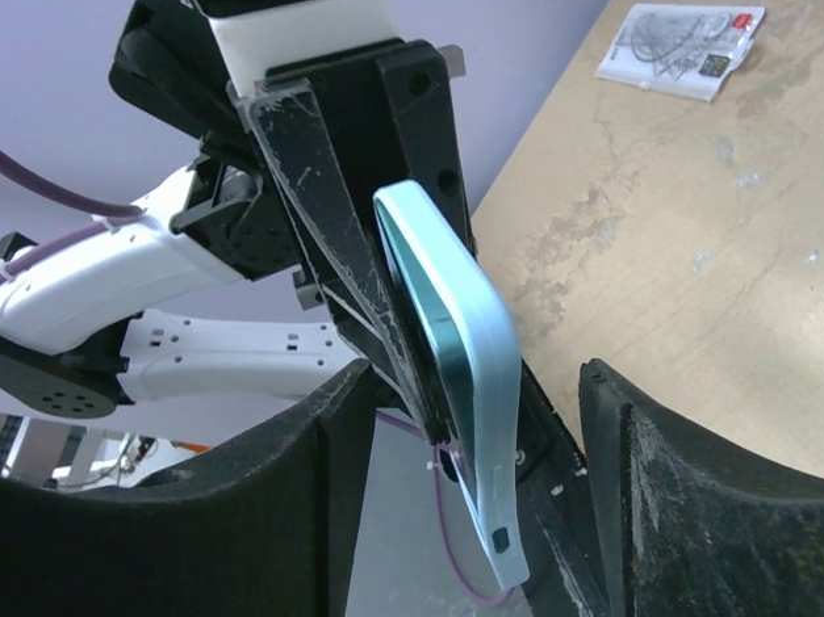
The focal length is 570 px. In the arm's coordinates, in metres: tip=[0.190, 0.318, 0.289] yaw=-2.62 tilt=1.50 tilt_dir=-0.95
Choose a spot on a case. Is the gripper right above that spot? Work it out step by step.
Case: at (475, 341)
Going straight down, the gripper lands at: (477, 369)
Gap right in the image ≈ 0.022 m
Gap up in the image ≈ -0.008 m (as if seen from straight overhead; perspective puts the point's pixel above the landing spot)
Image right, in the arm's axes = (cos(yaw), sin(yaw)) = (cos(-2.62), sin(-2.62)) = (-0.867, -0.498)
Image up, in the arm's axes = (-sin(yaw), cos(yaw)) = (0.498, -0.867)
Move = gap right × image right + gap up × image up = 0.022 × (-0.867, -0.498) + (-0.008) × (0.498, -0.867) = (-0.023, -0.004) m
New position = tip + move = (0.190, 0.318) + (-0.023, -0.004) = (0.167, 0.314) m
Distance to move = √((-0.023)² + (-0.004)²) = 0.023 m
Lined up (within 0.02 m)? 0.023 ≥ 0.02, so no
